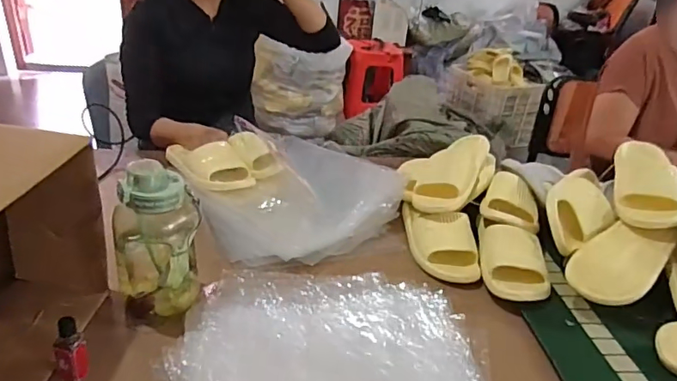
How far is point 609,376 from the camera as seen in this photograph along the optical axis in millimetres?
676

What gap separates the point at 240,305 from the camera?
678mm

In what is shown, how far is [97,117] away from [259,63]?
1353mm

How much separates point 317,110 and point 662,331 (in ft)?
7.168

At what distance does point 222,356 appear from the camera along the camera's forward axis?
0.596m

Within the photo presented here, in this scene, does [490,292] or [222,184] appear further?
[222,184]

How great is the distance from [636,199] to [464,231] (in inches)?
11.80

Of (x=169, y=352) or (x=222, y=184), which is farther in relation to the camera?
(x=222, y=184)

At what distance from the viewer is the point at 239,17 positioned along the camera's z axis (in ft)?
4.028

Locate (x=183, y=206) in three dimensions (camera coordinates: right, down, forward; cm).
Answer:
(-20.8, 2.1, 67.3)

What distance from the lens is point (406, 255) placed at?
2.875 feet

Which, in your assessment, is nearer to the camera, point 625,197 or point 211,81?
point 625,197

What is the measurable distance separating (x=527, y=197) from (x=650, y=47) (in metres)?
0.629

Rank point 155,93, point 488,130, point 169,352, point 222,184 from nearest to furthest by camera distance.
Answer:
point 169,352 < point 222,184 < point 155,93 < point 488,130

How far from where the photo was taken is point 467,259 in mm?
854

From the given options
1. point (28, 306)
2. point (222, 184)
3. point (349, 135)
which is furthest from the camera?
point (349, 135)

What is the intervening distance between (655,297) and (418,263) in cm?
36.7

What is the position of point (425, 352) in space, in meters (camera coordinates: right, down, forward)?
(0.110, 0.204, 0.631)

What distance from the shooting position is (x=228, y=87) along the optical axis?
1.268 metres

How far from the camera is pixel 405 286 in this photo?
71.8cm

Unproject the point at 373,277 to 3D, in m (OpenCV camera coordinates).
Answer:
(0.054, 0.135, 0.774)

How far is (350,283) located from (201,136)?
482 millimetres

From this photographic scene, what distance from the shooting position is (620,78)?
4.293 feet
